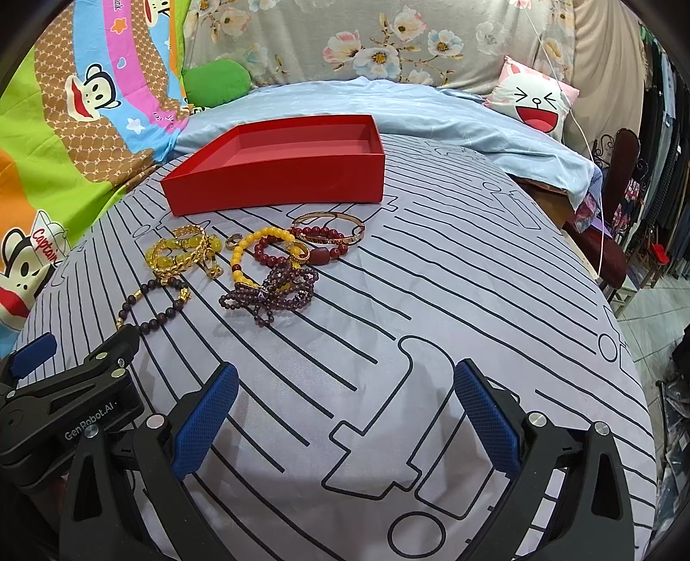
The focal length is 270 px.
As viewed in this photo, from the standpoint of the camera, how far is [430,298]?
17.0 cm

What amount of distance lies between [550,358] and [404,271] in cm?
12.2

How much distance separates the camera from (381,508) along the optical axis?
87 millimetres

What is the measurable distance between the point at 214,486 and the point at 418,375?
121 millimetres

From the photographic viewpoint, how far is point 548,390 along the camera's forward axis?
0.389 feet

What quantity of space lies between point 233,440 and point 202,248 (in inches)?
6.32

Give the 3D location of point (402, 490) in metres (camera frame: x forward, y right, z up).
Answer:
(0.093, 0.025, -0.089)

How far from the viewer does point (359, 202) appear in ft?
0.825

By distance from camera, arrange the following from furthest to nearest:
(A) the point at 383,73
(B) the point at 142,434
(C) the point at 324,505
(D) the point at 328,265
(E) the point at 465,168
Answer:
1. (A) the point at 383,73
2. (E) the point at 465,168
3. (D) the point at 328,265
4. (C) the point at 324,505
5. (B) the point at 142,434

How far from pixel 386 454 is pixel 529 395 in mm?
89

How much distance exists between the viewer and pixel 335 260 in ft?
0.654

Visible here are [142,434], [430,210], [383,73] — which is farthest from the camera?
[383,73]

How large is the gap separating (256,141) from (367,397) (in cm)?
46.0

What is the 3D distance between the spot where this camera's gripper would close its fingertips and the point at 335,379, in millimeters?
14

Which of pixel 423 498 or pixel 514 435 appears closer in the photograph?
pixel 514 435

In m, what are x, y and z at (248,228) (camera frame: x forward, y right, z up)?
(0.230, -0.090, 0.056)

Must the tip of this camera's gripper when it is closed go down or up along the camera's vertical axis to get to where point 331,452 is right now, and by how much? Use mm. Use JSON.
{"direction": "down", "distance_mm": 39}

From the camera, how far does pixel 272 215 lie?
0.797 feet

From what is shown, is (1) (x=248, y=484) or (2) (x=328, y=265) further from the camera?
(2) (x=328, y=265)

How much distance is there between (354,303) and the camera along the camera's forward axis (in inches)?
6.67

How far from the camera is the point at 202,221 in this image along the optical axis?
24.8cm

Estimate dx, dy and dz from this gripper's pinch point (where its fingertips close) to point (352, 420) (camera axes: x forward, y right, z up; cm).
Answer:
(-1.0, 0.2, -2.7)

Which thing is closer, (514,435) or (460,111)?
(514,435)

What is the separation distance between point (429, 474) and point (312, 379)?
7.7 cm

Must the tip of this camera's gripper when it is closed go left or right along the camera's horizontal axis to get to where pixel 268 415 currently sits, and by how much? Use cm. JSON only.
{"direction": "left", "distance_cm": 4.1}

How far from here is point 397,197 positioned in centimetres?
26.4

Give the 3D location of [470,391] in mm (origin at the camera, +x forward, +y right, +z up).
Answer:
(95, 50, -41)
